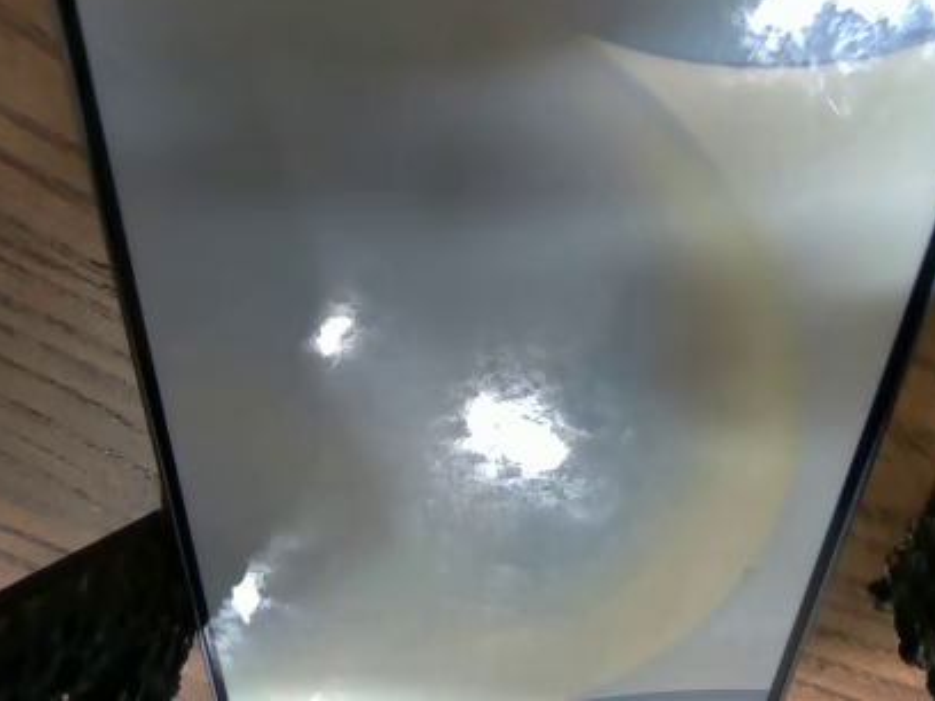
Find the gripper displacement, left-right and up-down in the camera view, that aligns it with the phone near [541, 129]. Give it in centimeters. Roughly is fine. 0 cm left, then 6 cm up
